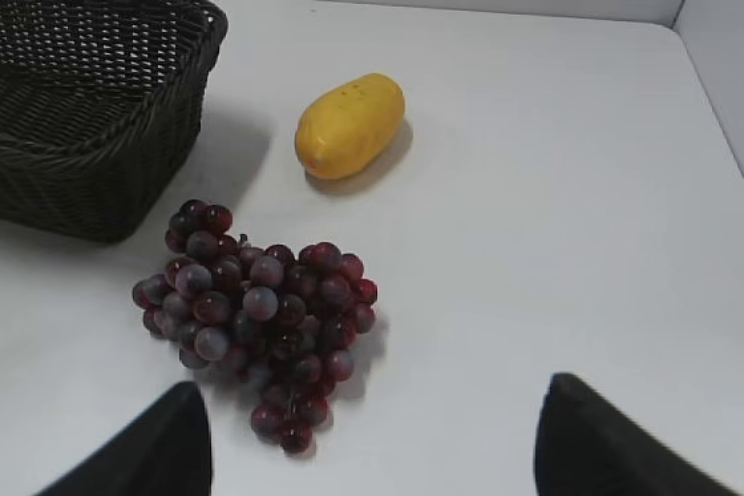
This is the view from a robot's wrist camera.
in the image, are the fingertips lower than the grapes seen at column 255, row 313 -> Yes.
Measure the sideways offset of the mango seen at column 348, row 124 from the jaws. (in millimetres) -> 14mm left, approximately.
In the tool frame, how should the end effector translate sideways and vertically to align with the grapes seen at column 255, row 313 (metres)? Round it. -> It's 0.06m left and 0.08m down.
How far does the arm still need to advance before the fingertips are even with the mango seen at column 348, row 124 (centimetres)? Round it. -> Approximately 38cm.
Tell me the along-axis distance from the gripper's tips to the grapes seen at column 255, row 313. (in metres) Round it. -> 0.21m.
